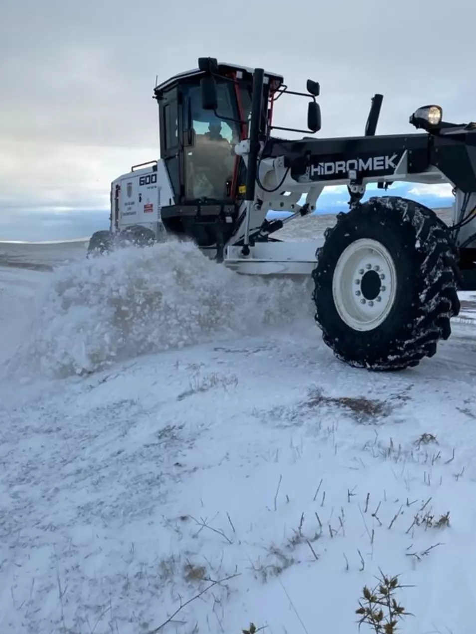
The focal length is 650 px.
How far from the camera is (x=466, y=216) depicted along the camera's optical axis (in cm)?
511

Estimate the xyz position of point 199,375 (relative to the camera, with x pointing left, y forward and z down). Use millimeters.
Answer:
(308, 5172, 462)

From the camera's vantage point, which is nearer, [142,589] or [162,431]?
[142,589]

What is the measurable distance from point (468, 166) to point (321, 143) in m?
1.90

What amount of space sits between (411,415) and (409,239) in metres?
1.36

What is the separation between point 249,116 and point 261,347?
2.96m

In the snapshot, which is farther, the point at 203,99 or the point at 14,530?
the point at 203,99

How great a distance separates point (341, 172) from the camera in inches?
248

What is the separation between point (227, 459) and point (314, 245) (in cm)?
355

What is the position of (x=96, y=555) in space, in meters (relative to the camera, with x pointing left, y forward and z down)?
(0.67, 3.10, 1.14)

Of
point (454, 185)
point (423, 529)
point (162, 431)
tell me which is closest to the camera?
point (423, 529)

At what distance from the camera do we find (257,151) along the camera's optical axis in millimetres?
7254

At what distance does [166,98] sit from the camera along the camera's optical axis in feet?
29.3

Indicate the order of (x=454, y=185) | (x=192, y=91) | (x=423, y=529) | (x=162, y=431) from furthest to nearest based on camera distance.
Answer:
1. (x=192, y=91)
2. (x=454, y=185)
3. (x=162, y=431)
4. (x=423, y=529)

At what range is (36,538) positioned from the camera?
3.31 metres

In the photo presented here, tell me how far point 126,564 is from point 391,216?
10.1 ft

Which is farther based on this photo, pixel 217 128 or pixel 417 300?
pixel 217 128

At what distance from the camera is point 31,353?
638cm

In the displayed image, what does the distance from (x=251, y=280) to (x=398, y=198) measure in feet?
8.76

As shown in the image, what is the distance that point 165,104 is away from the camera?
353 inches

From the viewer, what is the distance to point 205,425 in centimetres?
418

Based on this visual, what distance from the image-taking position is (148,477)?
3.69 m

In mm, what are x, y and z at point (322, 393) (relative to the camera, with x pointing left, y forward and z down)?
(-578, 4462, 521)
